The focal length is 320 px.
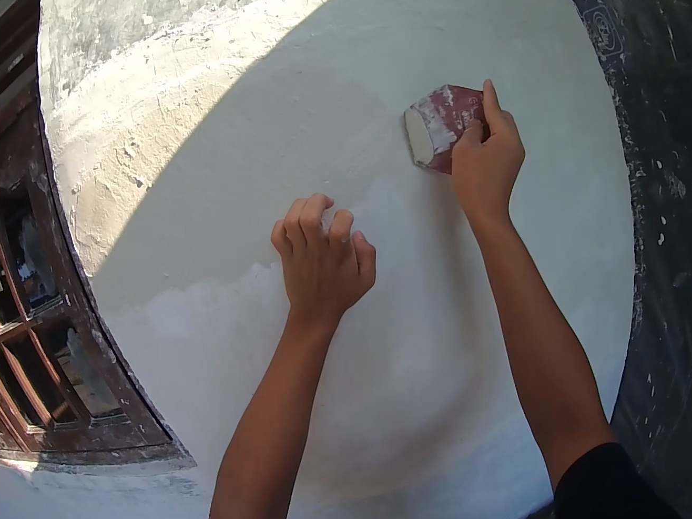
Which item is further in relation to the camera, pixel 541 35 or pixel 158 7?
pixel 541 35

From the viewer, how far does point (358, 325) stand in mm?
395

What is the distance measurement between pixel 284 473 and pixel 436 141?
1.224 feet

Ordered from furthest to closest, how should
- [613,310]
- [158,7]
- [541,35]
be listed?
[613,310]
[541,35]
[158,7]

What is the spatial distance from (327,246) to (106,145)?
29.8cm

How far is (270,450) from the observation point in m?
0.241

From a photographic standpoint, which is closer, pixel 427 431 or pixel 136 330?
pixel 136 330

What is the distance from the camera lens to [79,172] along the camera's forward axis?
11.42 inches

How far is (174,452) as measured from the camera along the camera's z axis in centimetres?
42.6

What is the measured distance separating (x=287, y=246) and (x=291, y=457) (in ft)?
0.687

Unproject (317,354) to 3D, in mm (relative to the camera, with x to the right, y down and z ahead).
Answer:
(-28, 97, 317)

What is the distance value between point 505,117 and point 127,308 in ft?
1.588

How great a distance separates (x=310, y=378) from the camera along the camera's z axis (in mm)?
302

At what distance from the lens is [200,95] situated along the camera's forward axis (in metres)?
0.306

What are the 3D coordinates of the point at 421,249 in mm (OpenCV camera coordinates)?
(91, -12, 380)

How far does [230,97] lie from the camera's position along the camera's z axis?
1.029 feet

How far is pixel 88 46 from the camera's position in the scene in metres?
0.252

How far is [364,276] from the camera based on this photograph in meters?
0.341

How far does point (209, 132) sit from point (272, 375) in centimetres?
26.9

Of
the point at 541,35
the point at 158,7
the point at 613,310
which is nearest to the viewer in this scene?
the point at 158,7

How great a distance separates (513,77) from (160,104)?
465 mm

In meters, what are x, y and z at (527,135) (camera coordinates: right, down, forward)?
(0.260, -0.174, 0.383)

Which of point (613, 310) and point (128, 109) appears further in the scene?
point (613, 310)
